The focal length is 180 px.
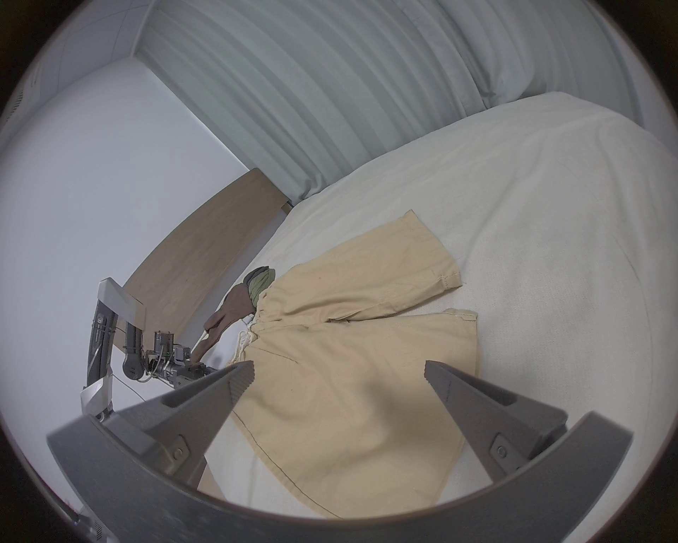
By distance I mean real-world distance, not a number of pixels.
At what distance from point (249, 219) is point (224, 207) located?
0.626ft

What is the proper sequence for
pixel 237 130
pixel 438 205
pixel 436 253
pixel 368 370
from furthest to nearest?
pixel 237 130 → pixel 438 205 → pixel 436 253 → pixel 368 370

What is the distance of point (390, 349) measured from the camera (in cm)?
18.8

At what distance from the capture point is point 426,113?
73.3 centimetres

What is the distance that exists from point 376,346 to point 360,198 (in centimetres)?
56.3

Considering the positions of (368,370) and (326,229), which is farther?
(326,229)

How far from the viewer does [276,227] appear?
4.356 feet

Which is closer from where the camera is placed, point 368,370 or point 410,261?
point 368,370

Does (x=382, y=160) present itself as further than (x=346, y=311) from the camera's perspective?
Yes

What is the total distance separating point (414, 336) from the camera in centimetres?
18.5

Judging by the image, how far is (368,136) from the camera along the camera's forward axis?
0.925m

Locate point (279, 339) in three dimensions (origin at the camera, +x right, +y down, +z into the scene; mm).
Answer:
(-111, 127, 329)

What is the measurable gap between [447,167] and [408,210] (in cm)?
19.5

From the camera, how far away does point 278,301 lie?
40.1cm

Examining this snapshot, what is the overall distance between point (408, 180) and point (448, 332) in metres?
0.481

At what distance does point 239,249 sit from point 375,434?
120.0cm

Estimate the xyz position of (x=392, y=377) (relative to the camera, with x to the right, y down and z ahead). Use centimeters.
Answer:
(5.7, 10.7, 17.0)

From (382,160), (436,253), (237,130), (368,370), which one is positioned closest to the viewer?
(368,370)

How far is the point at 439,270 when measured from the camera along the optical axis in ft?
0.656

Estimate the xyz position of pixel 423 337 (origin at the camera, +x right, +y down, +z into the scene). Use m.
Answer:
(0.092, 0.068, 0.179)

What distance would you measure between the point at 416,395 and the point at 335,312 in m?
0.166

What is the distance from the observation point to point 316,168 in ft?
3.930

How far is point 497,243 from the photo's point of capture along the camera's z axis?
18.7cm
